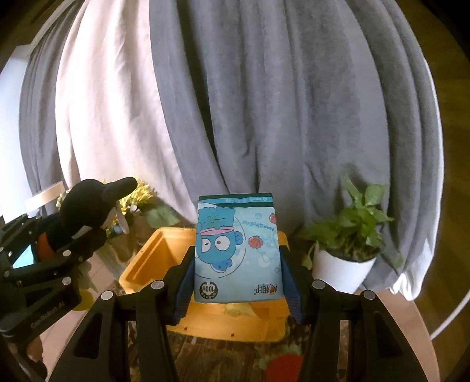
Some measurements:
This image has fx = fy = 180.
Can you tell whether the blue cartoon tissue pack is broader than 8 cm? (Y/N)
N
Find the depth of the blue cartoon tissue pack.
around 10.4 cm
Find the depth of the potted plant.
around 30.3 cm
